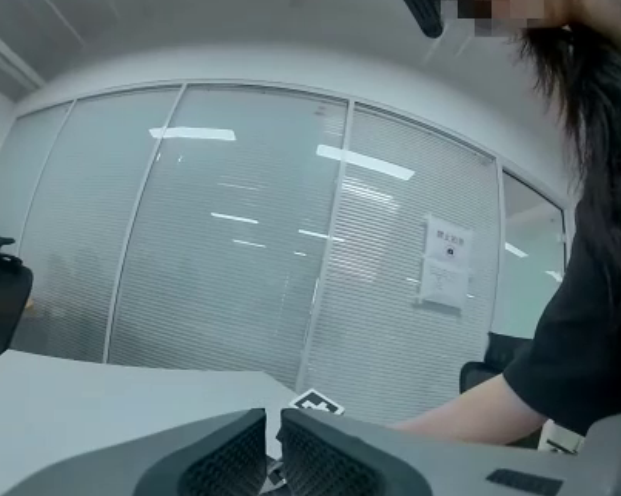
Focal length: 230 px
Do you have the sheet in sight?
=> yes
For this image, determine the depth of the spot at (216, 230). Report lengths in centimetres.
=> around 113.9 cm
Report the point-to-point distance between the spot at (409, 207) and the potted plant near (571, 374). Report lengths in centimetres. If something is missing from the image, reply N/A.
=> N/A
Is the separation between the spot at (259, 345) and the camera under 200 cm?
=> yes
